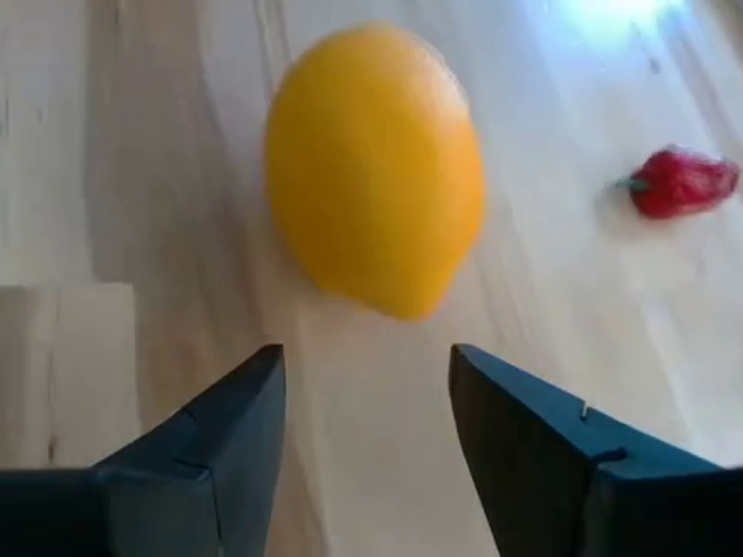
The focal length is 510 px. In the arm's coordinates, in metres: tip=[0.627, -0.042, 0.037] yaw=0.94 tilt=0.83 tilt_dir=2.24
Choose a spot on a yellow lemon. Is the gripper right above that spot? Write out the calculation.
Yellow lemon: pixel (373, 163)
Spot straight below the gripper: (335, 398)
Error right in the image: about -0.007 m (measured in the arm's xy plane; from this camera angle, the point appears right of the landing spot)
Error up in the image: about 0.038 m
Image right, in the arm's axes = (cos(yaw), sin(yaw)) = (cos(0.94), sin(0.94)) = (0.590, 0.808)
Image up, in the arm's axes = (-sin(yaw), cos(yaw)) = (-0.808, 0.590)
Move = error right * image right + error up * image up = -0.007 * (0.590, 0.808) + 0.038 * (-0.808, 0.590) = (-0.035, 0.017) m
Goal = tip + move = (0.627, -0.042) + (-0.035, 0.017) = (0.592, -0.025) m
Length of the move = sqrt((-0.035)^2 + 0.017^2) = 0.039 m
Lined up (within 0.02 m)? 0.039 >= 0.02, so no
